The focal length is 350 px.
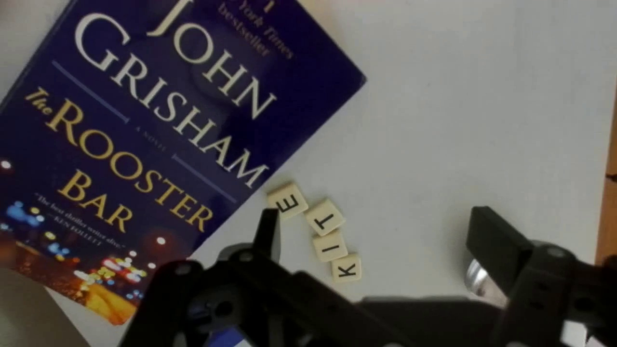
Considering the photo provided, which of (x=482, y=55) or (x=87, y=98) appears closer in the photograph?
(x=87, y=98)

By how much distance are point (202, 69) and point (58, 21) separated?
0.06 metres

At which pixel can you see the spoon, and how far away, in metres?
(483,286), 0.210 metres

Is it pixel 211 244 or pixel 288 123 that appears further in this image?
pixel 211 244

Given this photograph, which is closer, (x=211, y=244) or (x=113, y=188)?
(x=113, y=188)

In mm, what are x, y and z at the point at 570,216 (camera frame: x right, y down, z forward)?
(162, 25, 221)

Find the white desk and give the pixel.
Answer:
[462, 120]

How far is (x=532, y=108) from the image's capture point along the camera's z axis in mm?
190

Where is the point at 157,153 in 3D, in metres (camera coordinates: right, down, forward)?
(-0.069, -0.011, 0.160)

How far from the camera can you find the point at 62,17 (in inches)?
5.35

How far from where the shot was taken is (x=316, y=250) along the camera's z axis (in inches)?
8.56

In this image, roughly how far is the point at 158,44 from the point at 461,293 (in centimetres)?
23.2

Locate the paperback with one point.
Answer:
(158, 111)

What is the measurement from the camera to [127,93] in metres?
0.15

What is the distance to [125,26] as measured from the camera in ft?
0.45

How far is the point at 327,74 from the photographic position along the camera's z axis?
14.9 cm

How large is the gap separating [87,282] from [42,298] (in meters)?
0.07

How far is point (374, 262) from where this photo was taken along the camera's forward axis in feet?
0.74

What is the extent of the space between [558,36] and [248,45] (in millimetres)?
153

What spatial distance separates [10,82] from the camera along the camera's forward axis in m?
0.17
